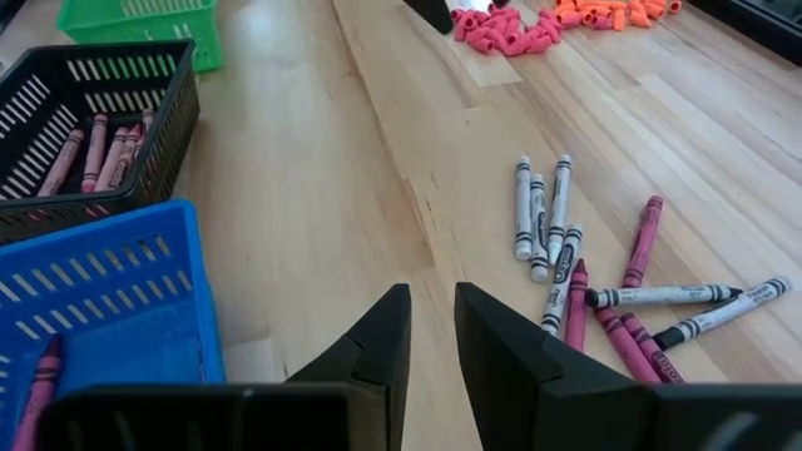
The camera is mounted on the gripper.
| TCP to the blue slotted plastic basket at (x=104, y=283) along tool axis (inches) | 3 |
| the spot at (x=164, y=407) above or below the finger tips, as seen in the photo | below |
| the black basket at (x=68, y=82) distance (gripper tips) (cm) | 33 |
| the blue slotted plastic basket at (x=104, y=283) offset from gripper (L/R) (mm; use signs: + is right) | -147 |
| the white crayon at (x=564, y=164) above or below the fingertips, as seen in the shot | above |
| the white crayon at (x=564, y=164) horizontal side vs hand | right |
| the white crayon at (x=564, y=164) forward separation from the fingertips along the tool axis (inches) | 7 |
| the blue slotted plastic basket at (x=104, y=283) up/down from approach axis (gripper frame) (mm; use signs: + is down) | 35 |
